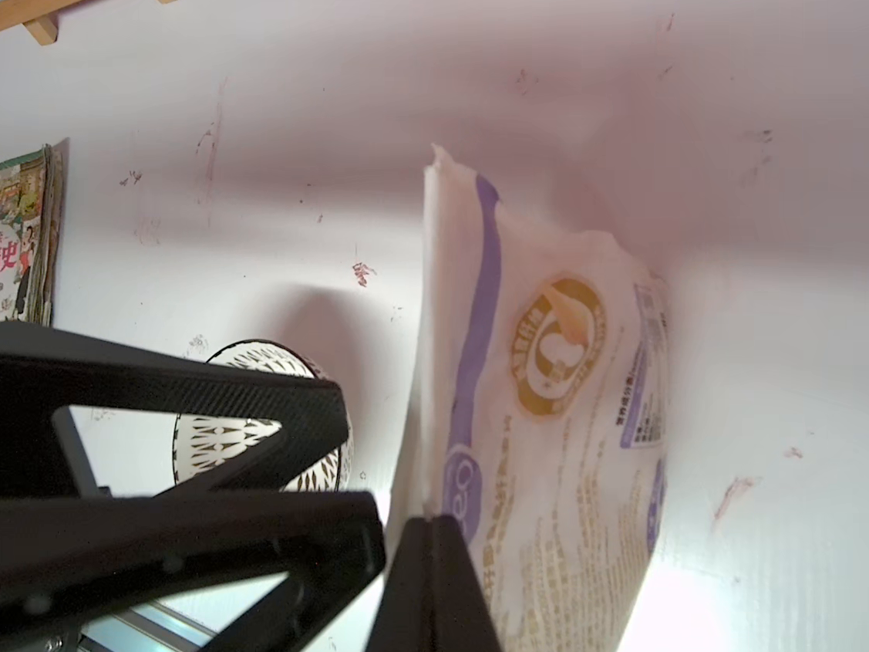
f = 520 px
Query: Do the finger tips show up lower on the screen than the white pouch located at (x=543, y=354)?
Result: yes
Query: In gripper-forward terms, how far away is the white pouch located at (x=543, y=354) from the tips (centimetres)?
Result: 4.2
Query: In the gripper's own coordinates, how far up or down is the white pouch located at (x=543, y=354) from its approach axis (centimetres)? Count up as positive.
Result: 0.9
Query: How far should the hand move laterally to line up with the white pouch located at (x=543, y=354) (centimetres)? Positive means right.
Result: 2.9
